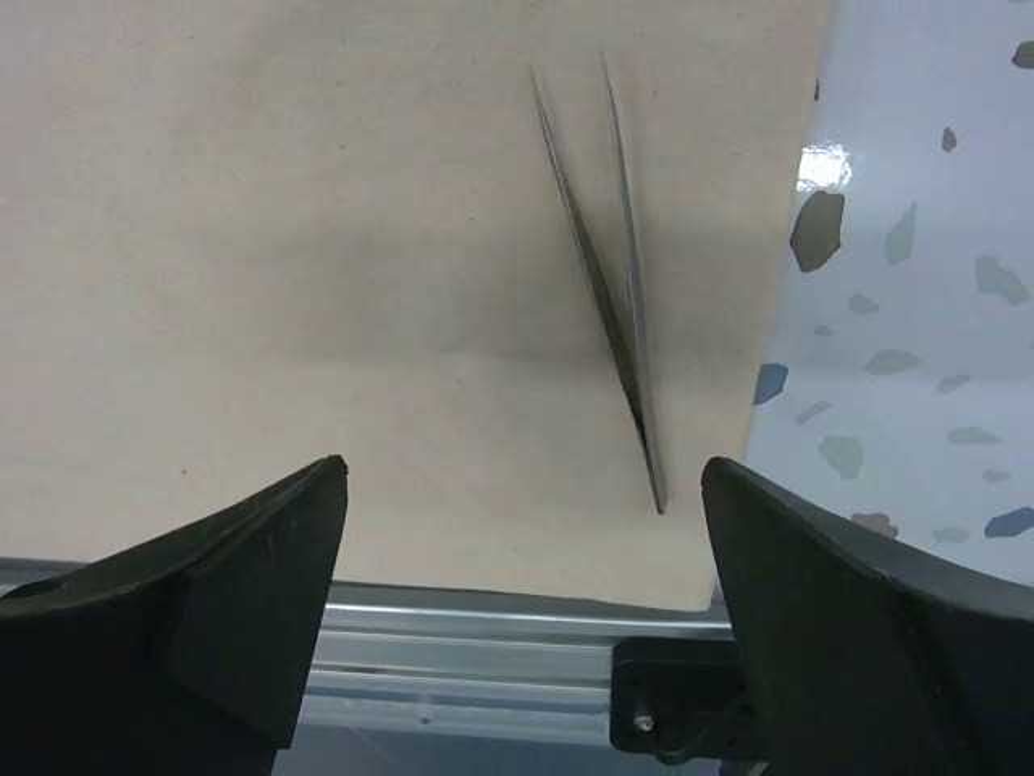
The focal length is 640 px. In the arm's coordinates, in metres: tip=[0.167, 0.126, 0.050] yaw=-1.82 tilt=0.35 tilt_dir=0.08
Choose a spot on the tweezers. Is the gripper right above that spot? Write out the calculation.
Tweezers: pixel (630, 359)
Going straight down, the gripper lands at: (542, 383)
Offset right in the picture ≈ 0.024 m
Offset up in the picture ≈ 0.009 m
Picture right, in the arm's axes = (cos(yaw), sin(yaw)) = (cos(-1.82), sin(-1.82)) = (-0.247, -0.969)
Picture up, in the arm's axes = (-sin(yaw), cos(yaw)) = (0.969, -0.247)
Move = offset right × picture right + offset up × picture up = 0.024 × (-0.247, -0.969) + 0.009 × (0.969, -0.247) = (0.003, -0.025) m
New position = tip + move = (0.167, 0.126) + (0.003, -0.025) = (0.170, 0.101) m
Distance to move = √(0.003² + (-0.025)²) = 0.025 m
Lined up (within 0.02 m)? 0.025 ≥ 0.02, so no
